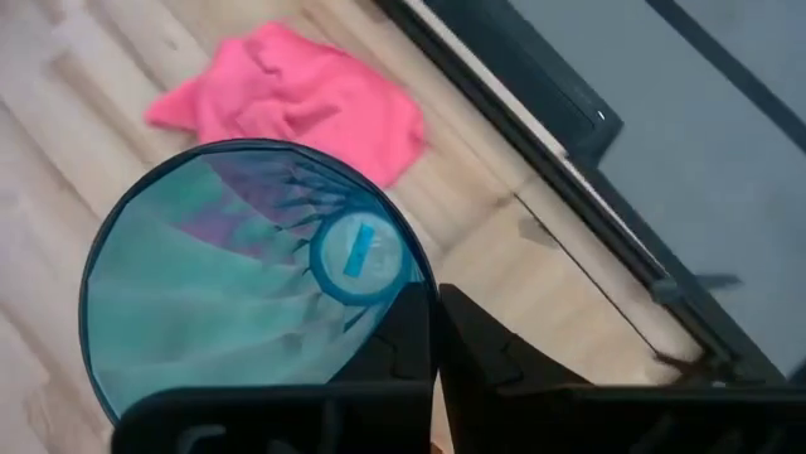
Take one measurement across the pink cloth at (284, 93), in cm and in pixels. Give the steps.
Physical span ≈ 23.6 cm
Endpoints: (203, 74), (422, 127)
Span in the image = √((422 − 203)² + (127 − 74)²) = 225 px
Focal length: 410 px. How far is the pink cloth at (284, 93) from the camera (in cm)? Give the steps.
Distance = focal length × physical span / span in the image = 410 × 23.6 / 225 = 43.0 cm
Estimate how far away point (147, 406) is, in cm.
3.5
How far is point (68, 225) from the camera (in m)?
0.440
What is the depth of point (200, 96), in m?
0.425
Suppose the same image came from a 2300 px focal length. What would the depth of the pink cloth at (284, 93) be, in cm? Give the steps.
Distance = focal length × physical span / span in the image = 2300 × 23.6 / 225 = 241.2 cm
